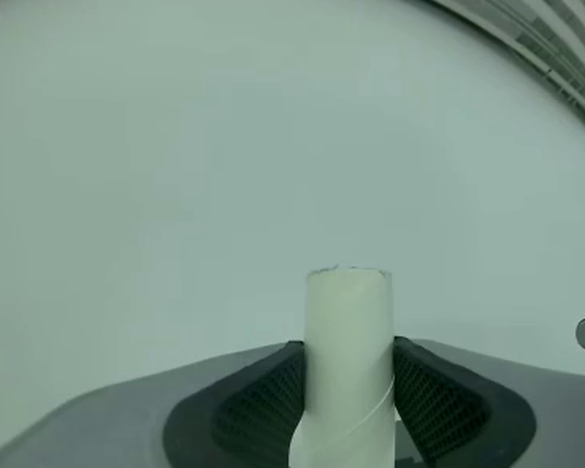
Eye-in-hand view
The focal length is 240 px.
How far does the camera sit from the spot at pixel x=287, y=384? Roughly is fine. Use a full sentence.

The z-distance from the camera to the spot at pixel x=287, y=384 is 4 inches.

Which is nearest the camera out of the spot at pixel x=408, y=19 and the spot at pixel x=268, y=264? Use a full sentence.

Of the spot at pixel x=268, y=264 and the spot at pixel x=408, y=19, the one nearer the lens is the spot at pixel x=268, y=264.

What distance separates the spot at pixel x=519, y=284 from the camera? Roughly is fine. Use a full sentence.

The range from the camera to the spot at pixel x=519, y=284 is 11 inches.

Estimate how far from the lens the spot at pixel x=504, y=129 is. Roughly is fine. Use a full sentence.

The photo places the spot at pixel x=504, y=129 at a depth of 16 inches.

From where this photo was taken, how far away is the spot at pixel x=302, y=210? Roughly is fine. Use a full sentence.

From the lens, the spot at pixel x=302, y=210 is about 11 inches away.

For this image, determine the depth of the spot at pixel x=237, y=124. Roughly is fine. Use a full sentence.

In camera coordinates, the spot at pixel x=237, y=124 has a depth of 12 inches.

